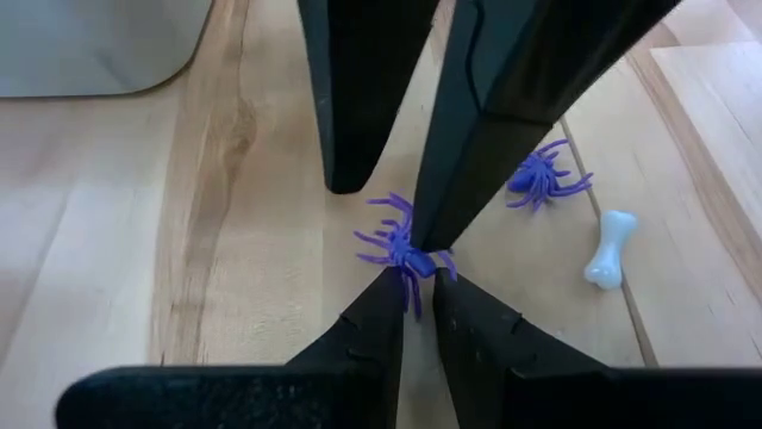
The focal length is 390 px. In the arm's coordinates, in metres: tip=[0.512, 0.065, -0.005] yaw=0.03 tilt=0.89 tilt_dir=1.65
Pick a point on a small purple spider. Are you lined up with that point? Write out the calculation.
Small purple spider: pixel (400, 248)
Going straight down, the gripper lands at: (420, 285)
Error right in the image ≈ -0.006 m
Error up in the image ≈ 0.011 m
Image right, in the arm's axes = (cos(yaw), sin(yaw)) = (cos(0.03), sin(0.03)) = (1.000, 0.030)
Image up, in the arm's axes = (-sin(yaw), cos(yaw)) = (-0.030, 1.000)
Move = error right × image right + error up × image up = -0.006 × (1.000, 0.030) + 0.011 × (-0.030, 1.000) = (-0.006, 0.011) m
Target = tip + move = (0.512, 0.065) + (-0.006, 0.011) = (0.506, 0.076) m
Distance to move = √((-0.006)² + 0.011²) = 0.013 m
Lined up (within 0.02 m)? 0.013 < 0.02, so yes
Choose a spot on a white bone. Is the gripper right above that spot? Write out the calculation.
White bone: pixel (607, 248)
Going straight down, the gripper lands at: (420, 285)
Error right in the image ≈ 0.054 m
Error up in the image ≈ 0.009 m
Image right, in the arm's axes = (cos(yaw), sin(yaw)) = (cos(0.03), sin(0.03)) = (1.000, 0.030)
Image up, in the arm's axes = (-sin(yaw), cos(yaw)) = (-0.030, 1.000)
Move = error right × image right + error up × image up = 0.054 × (1.000, 0.030) + 0.009 × (-0.030, 1.000) = (0.054, 0.011) m
Target = tip + move = (0.512, 0.065) + (0.054, 0.011) = (0.566, 0.076) m
Distance to move = √(0.054² + 0.011²) = 0.055 m
Lined up (within 0.02 m)? 0.055 ≥ 0.02, so no
